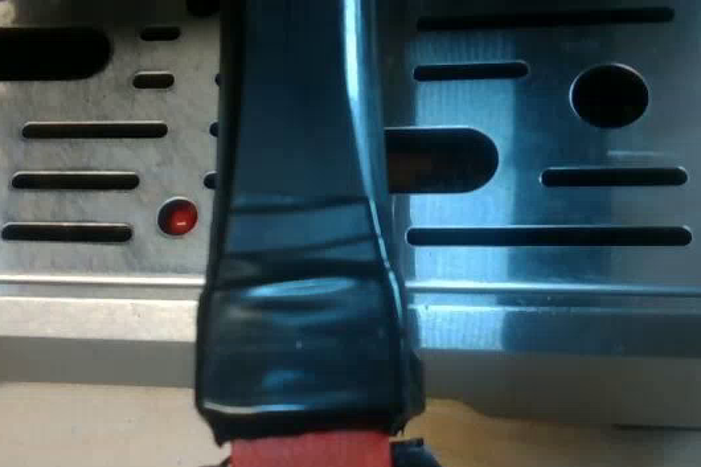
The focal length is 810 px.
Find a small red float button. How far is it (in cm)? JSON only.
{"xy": [177, 217], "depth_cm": 21.8}
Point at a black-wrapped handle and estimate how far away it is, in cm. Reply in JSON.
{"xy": [303, 238], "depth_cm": 11.1}
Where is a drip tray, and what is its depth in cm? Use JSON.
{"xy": [58, 159], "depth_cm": 22.7}
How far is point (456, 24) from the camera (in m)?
0.221
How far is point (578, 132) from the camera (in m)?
0.205
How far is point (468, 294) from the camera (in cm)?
19.7
